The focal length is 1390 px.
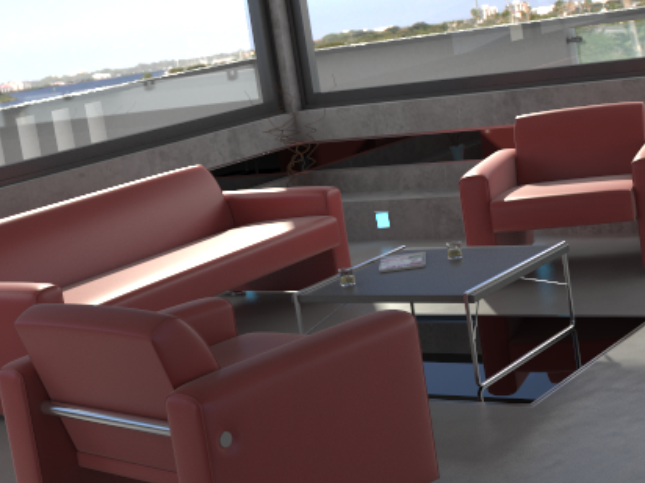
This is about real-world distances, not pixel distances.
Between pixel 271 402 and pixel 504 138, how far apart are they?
5792 millimetres

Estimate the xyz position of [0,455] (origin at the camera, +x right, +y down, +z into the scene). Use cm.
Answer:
(-145, 96, 624)

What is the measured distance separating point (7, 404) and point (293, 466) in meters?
1.18

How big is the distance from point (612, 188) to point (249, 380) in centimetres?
394

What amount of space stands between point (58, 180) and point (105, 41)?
3.79ft

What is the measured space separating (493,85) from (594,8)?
92cm

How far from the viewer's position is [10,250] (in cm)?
734

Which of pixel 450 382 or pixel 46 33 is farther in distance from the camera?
pixel 46 33

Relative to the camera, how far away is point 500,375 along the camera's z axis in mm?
6323

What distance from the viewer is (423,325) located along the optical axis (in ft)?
24.5

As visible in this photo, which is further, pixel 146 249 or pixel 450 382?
pixel 146 249

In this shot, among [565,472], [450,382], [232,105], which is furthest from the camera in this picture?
[232,105]

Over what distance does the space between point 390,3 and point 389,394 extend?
19.8 ft

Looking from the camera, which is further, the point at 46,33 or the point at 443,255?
the point at 46,33

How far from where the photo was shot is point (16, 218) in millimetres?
7523

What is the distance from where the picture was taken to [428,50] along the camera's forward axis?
404 inches

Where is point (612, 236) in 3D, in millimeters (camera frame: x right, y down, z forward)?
(1876, -33, 9050)

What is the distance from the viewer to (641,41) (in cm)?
935

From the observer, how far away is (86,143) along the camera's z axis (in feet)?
30.2

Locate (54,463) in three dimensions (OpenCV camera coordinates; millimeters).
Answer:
(-970, 801, 5013)

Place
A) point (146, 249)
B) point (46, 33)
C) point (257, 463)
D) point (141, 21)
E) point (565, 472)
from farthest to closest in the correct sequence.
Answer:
point (141, 21) → point (46, 33) → point (146, 249) → point (565, 472) → point (257, 463)

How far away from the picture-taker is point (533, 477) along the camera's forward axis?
501 cm

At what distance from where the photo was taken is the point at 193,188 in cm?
860
